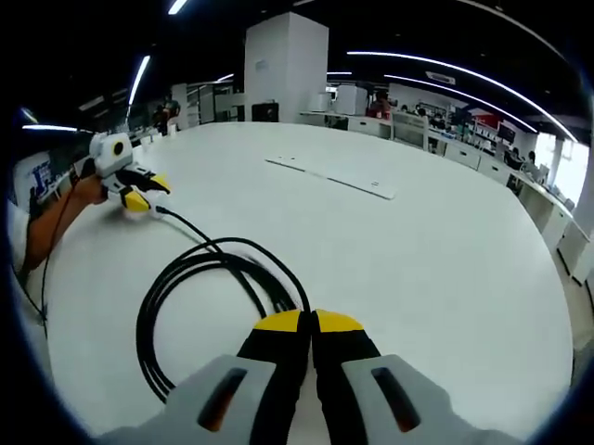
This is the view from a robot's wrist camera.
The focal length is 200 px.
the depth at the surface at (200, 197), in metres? 0.304 metres.
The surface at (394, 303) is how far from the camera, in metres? 0.153 metres.
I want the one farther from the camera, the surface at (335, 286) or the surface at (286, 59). The surface at (286, 59).
